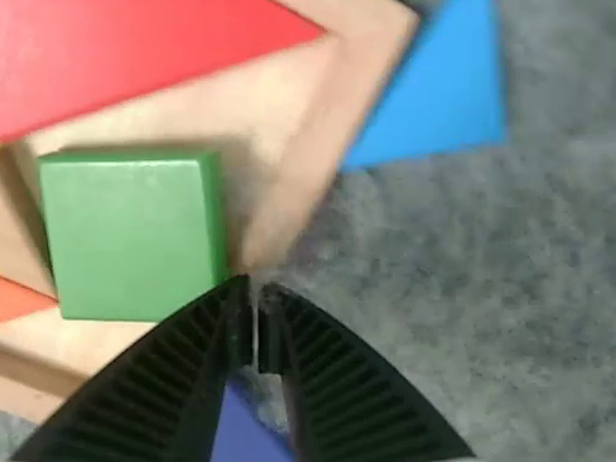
**Question:** depth from camera for the green square located at <135, 235>
Tell me briefly.
**Answer:** I'd estimate 11.5 cm.

**Question:** Let me know the depth of the light blue triangle located at <443, 81>. Tell me briefly.
**Answer:** Approximately 11.2 cm.

**Question:** Please compute the straight-line distance between the spot at pixel <340, 442> and the light blue triangle located at <443, 81>. Tell me briefly.
**Answer:** That's roughly 6.9 cm.

**Question:** From the viewpoint of this shot, is the spot at pixel <340, 442> under 4 cm away?
**Answer:** no

